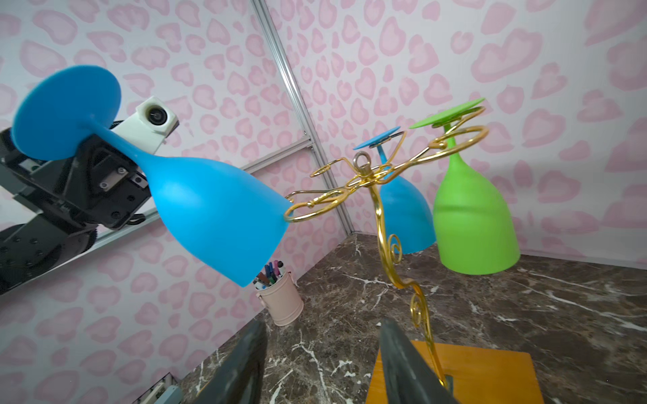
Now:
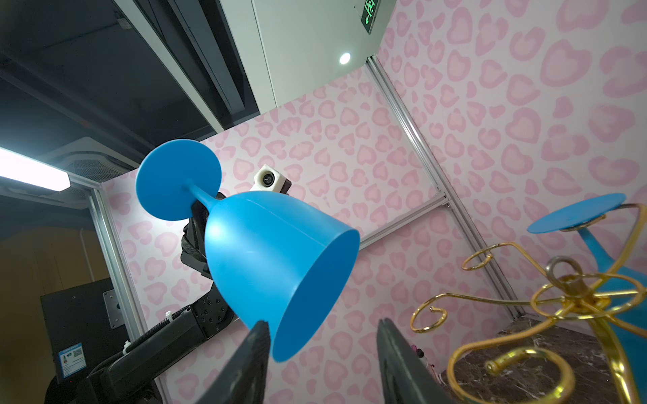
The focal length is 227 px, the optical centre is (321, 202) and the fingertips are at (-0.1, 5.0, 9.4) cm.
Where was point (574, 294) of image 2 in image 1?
[365, 174]
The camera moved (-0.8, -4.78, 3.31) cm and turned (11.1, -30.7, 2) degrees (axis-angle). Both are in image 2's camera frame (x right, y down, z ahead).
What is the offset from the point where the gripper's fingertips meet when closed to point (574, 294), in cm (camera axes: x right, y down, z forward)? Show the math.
Same point in image 1: (365, 174)
Lens distortion: small, but non-square pixels can throw off triangulation
Estimated depth ≈ 15.7 cm
Right of the camera ≈ 17.6 cm
Down from the camera ≈ 5.9 cm
Offset = (right, down, depth) − fingertips = (17.6, 5.9, 15.7) − (-0.1, 5.0, 9.4) = (17.7, 0.9, 6.3) cm
Between the fingers? no
